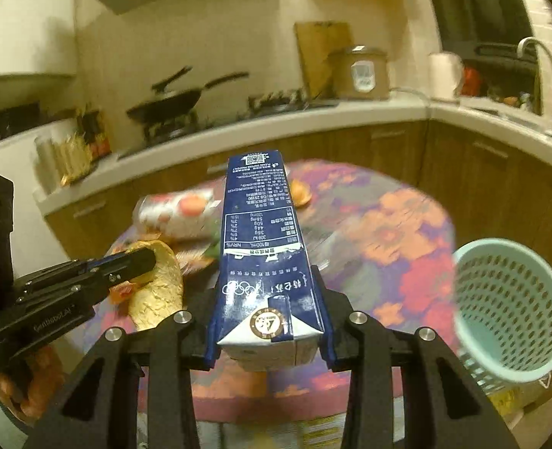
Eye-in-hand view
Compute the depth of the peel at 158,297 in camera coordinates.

5.5 inches

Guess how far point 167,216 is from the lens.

12.5 inches

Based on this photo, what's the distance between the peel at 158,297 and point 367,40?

59.7 inches

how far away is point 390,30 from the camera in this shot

36.7 inches

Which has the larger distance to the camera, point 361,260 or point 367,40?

point 367,40

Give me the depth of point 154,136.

31.3 inches

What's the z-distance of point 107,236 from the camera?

24.8 inches

